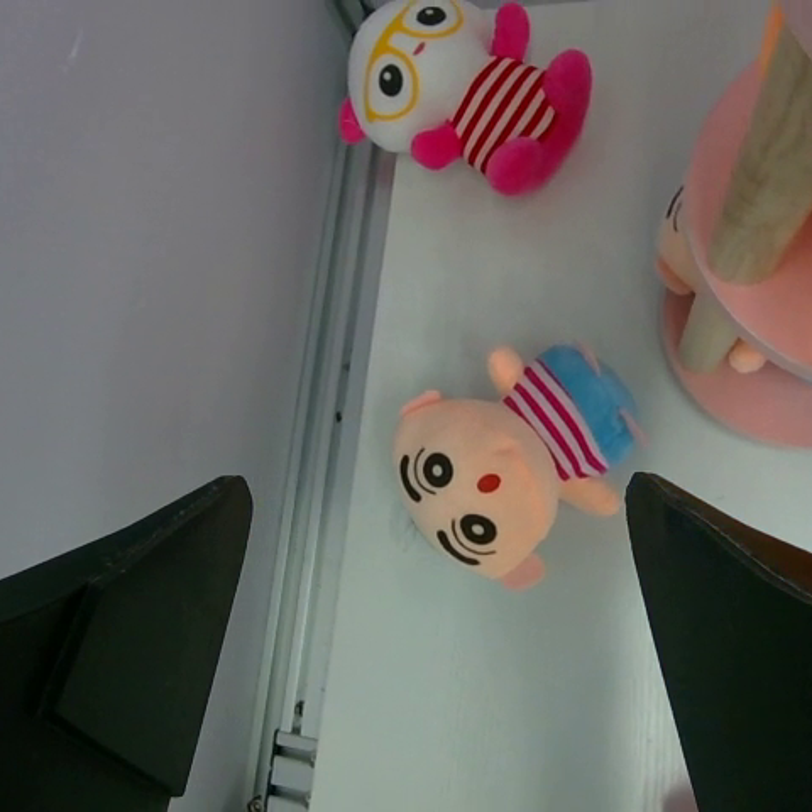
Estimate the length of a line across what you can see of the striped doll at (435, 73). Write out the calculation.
Real span: about 18.8 cm
Edges: (352, 45), (583, 123)
Span in pixels = sqrt((583 - 352)^2 + (123 - 45)^2) = 244 px
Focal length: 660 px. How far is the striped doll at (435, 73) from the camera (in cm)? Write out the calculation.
Distance from the camera = focal length * real span / span in pixels = 660 * 18.8 / 244 = 50.9 cm
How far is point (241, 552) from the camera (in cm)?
14.5
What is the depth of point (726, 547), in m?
0.097
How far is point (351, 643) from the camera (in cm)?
49.8
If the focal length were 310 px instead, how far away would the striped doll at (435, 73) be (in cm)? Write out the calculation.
Distance from the camera = focal length * real span / span in pixels = 310 * 18.8 / 244 = 23.9 cm
